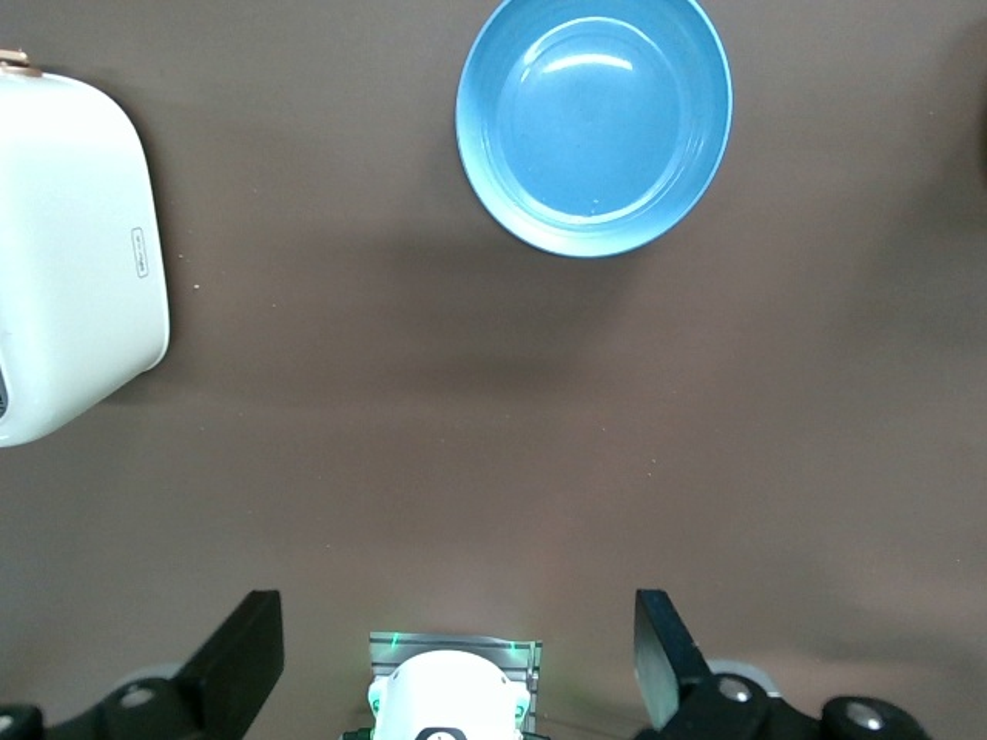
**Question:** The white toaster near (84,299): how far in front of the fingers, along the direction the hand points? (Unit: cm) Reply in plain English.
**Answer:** Along the gripper's pointing direction, the white toaster near (84,299) lies ahead of the fingertips by 24 cm.

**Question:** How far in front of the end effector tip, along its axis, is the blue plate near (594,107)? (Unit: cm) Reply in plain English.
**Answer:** For the fingertips to be even with the blue plate near (594,107), the arm must advance 30 cm.

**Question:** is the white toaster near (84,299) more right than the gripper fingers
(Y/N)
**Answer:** N

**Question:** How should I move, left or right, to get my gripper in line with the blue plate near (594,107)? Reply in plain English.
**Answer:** Aligning the TCP with the blue plate near (594,107) requires a shift to the right.

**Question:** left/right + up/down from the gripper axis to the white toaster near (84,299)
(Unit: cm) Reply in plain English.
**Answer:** The in-plane displacement from the gripper axis to the white toaster near (84,299) amounts to 27 cm left and 9 cm up.

